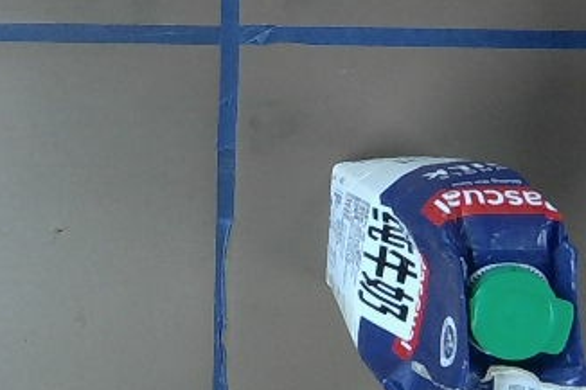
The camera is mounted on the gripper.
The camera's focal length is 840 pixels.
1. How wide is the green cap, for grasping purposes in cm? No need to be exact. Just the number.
3
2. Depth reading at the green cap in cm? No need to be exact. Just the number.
28
